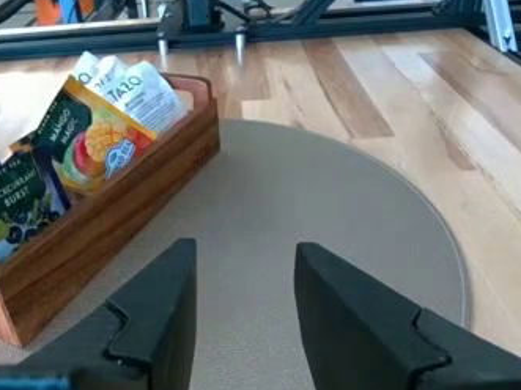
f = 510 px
- In the image from the wrist camera, what shift lines the gripper up on the tray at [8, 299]? A rough figure will do.
- 5 in to the left, 4 in down
